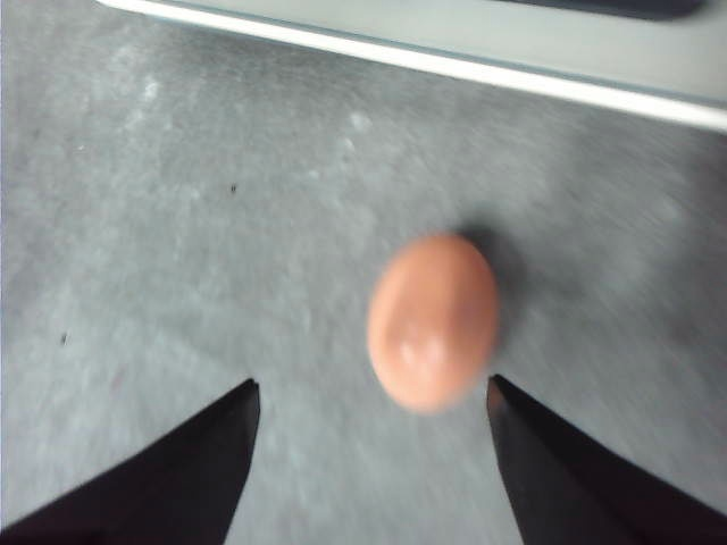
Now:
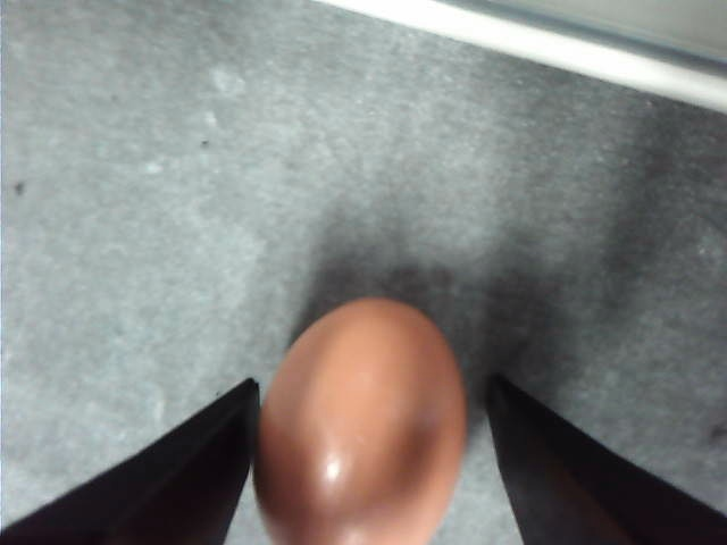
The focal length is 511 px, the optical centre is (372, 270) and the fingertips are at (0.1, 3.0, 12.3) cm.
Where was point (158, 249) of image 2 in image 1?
[313, 222]
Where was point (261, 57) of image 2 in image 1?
[381, 106]
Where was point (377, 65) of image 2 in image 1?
[452, 107]
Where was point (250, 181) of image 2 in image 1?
[371, 179]
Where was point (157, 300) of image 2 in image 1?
[310, 254]
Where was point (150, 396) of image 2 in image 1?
[302, 314]
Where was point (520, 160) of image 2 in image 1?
[539, 158]
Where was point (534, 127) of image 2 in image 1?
[549, 138]
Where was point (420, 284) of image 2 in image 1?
[474, 237]
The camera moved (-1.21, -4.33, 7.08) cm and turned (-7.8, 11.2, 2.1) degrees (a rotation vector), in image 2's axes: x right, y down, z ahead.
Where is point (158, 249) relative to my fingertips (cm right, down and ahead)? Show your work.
Same point in image 1: (313, 222)
Lens distortion: small
Without the rotation = (313, 222) rotated by (7.8, -11.2, -2.1) degrees = (202, 151)
Disparity in y = 151 - 249 = -98 px
Pixels from centre = 151 - 270 = -119 px
Depth = (focal length × move down - pixels from centre × move ahead) / disparity = (511 × (-4.33) - (-119) × 7.08) / (-98) = (-2212.63 - (-842.52)) / (-98) = -1370.11 / (-98) = 14.0 cm
Right of the camera = (x - centre x) × depth / focal length = (158 - 372) × 14.0 / 511 = -5.9 cm
Down from the camera = (y - centre y) × depth / focal length = (249 - 270) × 14.0 / 511 = -0.6 cm
Offset = (right, down, depth) - fingertips = (-5.9, -0.6, 14.0) - (0.1, 3.0, 12.3) = (-6.0, -3.6, 1.7) cm
Between the fingers? no
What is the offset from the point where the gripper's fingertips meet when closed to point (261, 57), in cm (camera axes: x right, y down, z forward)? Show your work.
Same point in image 1: (381, 106)
Lens distortion: small
Without the rotation = (381, 106) rotated by (7.8, -11.2, -2.1) degrees = (270, 23)
Disparity in y = 23 - 57 = -34 px
Pixels from centre = 23 - 270 = -247 px
Depth = (focal length × move down - pixels from centre × move ahead) / disparity = (511 × (-4.33) - (-247) × 7.08) / (-34) = (-2212.63 - (-1748.76)) / (-34) = -463.87 / (-34) = 13.6 cm
Right of the camera = (x - centre x) × depth / focal length = (261 - 372) × 13.6 / 511 = -3.0 cm
Down from the camera = (y - centre y) × depth / focal length = (57 - 270) × 13.6 / 511 = -5.7 cm
Offset = (right, down, depth) - fingertips = (-3.0, -5.7, 13.6) - (0.1, 3.0, 12.3) = (-3.1, -8.7, 1.3) cm
Between the fingers? no
